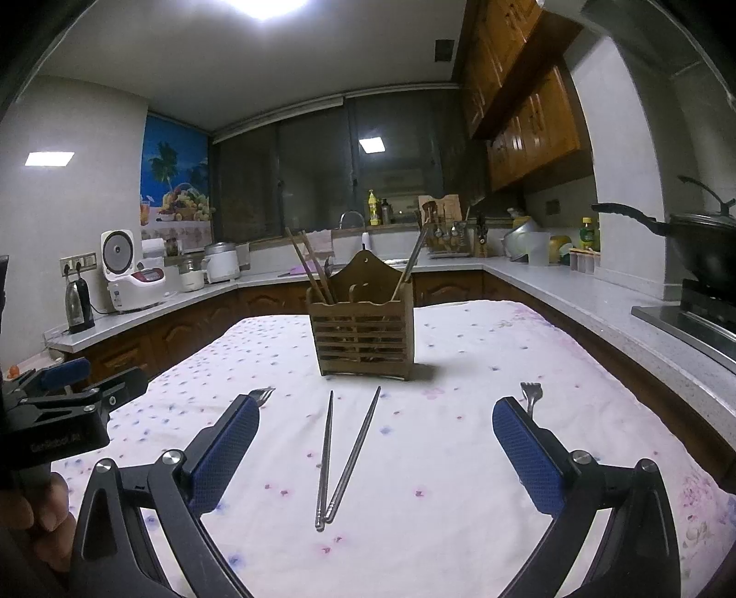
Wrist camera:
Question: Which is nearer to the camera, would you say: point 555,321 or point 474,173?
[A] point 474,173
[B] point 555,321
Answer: [B]

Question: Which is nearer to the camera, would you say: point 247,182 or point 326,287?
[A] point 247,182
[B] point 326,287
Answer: [B]

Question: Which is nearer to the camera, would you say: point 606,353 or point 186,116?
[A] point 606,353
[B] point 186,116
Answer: [A]

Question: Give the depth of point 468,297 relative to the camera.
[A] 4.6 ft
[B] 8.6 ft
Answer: [A]

